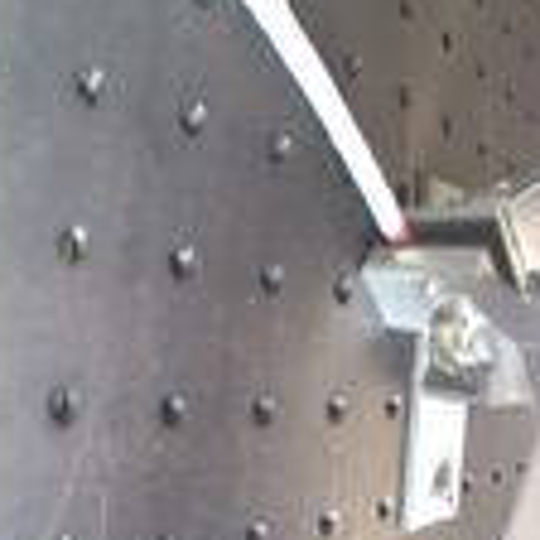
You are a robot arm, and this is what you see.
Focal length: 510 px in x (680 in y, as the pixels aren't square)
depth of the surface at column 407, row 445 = 6.2 inches.
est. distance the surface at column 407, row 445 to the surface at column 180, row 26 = 4.5 inches.
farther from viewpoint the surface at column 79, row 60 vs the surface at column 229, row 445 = The surface at column 229, row 445.
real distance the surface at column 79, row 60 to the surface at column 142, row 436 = 2.4 inches.
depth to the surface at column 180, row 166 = 4.4 inches.
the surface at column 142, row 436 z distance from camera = 4.1 inches.
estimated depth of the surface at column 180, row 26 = 4.4 inches.
